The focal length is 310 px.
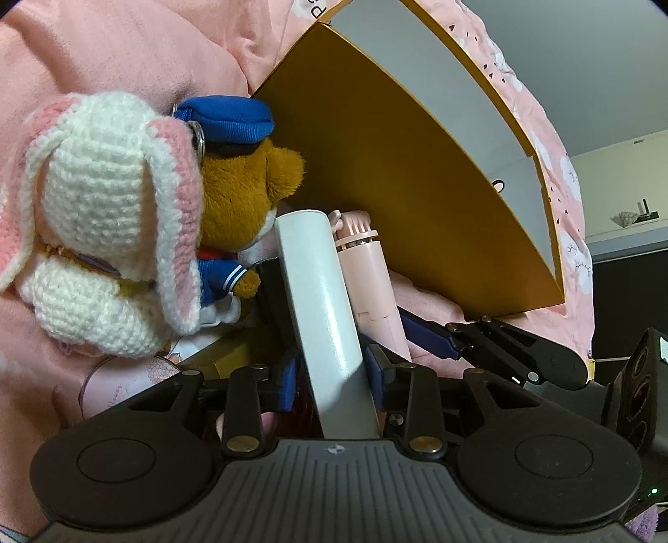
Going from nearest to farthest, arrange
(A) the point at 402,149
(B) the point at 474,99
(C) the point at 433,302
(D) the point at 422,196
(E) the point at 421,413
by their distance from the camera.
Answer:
(E) the point at 421,413
(A) the point at 402,149
(D) the point at 422,196
(C) the point at 433,302
(B) the point at 474,99

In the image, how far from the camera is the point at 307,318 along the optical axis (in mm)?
132

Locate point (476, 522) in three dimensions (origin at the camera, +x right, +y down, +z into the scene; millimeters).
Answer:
(24, 42, 37)

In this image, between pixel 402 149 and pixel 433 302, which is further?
pixel 433 302

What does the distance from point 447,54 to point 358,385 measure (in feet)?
1.08

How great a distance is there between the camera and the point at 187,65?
11.8cm

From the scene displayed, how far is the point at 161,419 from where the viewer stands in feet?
0.20

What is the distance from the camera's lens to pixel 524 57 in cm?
137.5

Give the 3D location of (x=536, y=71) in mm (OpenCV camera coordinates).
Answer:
(1365, -1414, 1422)

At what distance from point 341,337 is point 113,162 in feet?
0.35

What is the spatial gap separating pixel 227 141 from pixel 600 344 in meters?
2.22

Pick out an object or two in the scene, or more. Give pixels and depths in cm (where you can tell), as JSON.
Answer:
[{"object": "blue cap", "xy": [228, 118], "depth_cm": 10.6}, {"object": "flat white tube", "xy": [320, 292], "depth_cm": 13.4}, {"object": "round pink tin", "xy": [122, 388], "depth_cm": 12.9}, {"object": "pink bedding", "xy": [125, 50]}]

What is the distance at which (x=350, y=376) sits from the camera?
0.13 m

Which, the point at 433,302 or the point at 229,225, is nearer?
the point at 229,225

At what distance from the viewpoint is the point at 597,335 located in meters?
1.47

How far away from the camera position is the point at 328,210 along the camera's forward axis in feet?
0.69

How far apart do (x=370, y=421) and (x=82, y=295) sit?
0.422ft

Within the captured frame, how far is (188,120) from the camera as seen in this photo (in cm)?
10.0
